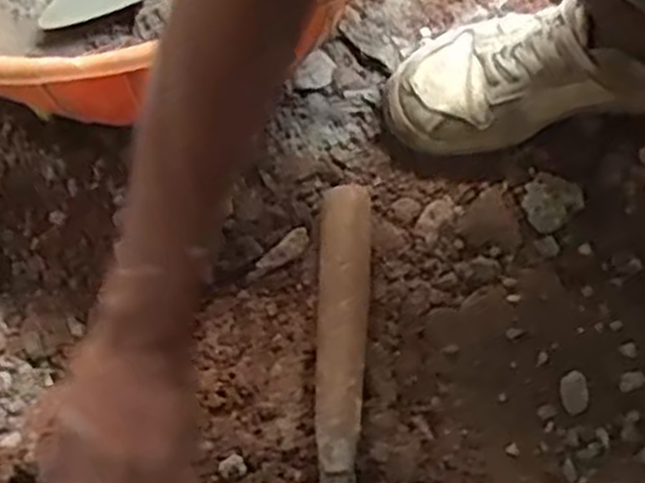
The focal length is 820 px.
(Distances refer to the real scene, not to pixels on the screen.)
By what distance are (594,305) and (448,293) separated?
0.114 meters

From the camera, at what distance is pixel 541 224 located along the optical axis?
68.6cm

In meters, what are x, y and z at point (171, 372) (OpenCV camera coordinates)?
(-0.093, 0.080, 0.495)

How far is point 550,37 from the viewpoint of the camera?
0.644 meters

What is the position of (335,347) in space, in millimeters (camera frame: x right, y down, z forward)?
(9, 79, 612)

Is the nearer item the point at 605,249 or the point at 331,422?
the point at 331,422

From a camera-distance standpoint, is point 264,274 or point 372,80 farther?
point 372,80

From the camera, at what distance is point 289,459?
0.616 meters

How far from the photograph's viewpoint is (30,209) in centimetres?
66.5

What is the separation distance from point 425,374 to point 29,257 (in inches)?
13.36

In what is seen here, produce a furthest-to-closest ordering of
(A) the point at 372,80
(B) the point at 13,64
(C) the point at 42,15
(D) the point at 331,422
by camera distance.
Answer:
(A) the point at 372,80 → (C) the point at 42,15 → (D) the point at 331,422 → (B) the point at 13,64

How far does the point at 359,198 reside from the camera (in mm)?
654

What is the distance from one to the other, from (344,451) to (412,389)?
0.290 feet

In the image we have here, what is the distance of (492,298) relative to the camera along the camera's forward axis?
0.670 metres

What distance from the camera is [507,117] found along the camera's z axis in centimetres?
67.2

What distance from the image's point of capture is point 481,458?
63.2 cm

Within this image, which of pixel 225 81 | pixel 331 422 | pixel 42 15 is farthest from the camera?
pixel 42 15

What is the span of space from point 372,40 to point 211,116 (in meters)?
0.396

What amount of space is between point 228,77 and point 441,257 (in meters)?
0.337

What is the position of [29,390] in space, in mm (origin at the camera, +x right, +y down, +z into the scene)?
(-235, 120, 639)

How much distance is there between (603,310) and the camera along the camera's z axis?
0.672 m

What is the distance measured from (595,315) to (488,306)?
84mm

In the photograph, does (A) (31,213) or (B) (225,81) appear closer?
(B) (225,81)
